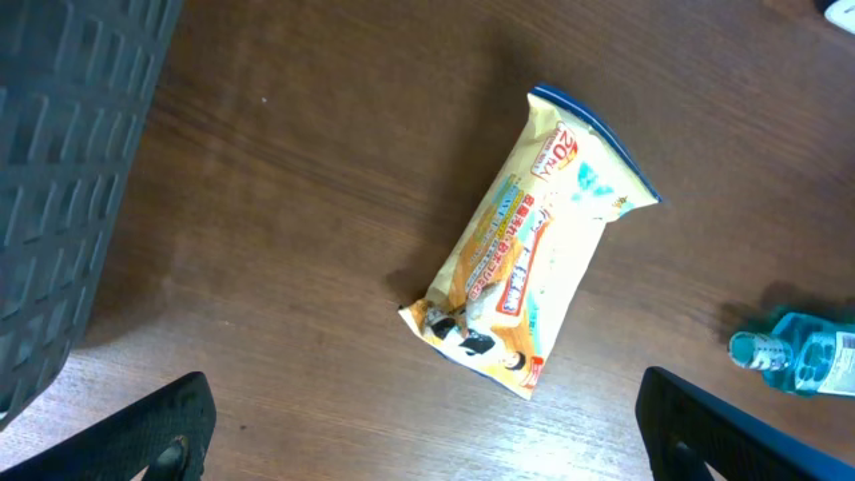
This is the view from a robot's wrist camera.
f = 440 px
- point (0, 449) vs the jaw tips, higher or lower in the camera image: lower
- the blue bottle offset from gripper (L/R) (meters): 0.321 to the right
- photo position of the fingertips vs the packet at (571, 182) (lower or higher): lower
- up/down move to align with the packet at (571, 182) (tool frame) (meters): 0.026 down
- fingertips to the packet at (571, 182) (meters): 0.248
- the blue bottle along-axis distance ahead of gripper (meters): 0.217
